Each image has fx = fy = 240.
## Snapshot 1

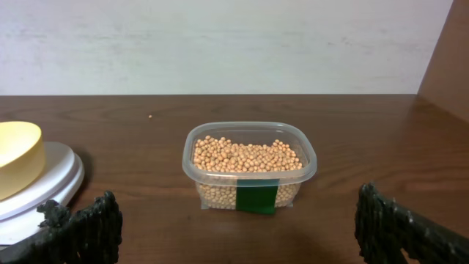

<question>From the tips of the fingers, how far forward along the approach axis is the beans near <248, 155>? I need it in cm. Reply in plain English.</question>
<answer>It's 19.9 centimeters.</answer>
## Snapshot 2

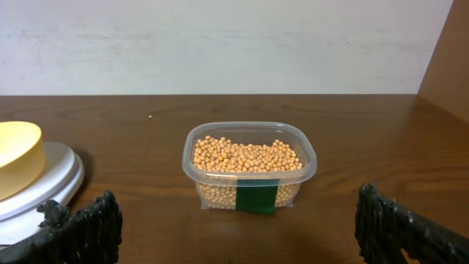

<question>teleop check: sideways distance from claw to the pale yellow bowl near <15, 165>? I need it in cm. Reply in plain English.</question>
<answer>Something like 23.0 centimeters to the left.</answer>
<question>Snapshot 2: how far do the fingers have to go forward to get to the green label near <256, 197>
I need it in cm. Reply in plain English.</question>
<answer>14.8 centimeters ahead.</answer>
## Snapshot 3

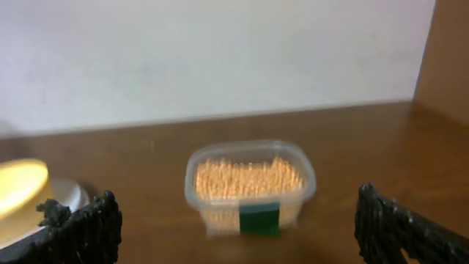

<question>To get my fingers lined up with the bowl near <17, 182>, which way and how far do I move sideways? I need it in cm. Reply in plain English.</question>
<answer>Something like 28.6 centimeters to the left.</answer>
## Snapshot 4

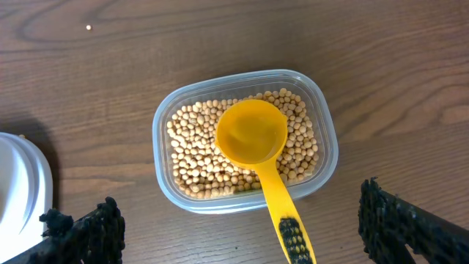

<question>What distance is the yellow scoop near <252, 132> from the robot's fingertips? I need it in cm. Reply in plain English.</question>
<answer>About 14.6 centimeters.</answer>
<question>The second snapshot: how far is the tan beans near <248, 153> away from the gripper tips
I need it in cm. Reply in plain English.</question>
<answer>About 22.5 centimeters.</answer>
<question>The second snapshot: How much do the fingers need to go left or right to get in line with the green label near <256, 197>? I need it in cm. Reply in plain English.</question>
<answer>Close to 2.7 centimeters to the right.</answer>
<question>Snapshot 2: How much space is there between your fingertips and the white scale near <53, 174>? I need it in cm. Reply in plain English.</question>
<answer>Distance is 30.3 centimeters.</answer>
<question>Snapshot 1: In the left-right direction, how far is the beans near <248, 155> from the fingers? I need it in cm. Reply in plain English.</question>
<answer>I'd say 1.9 centimeters to the right.</answer>
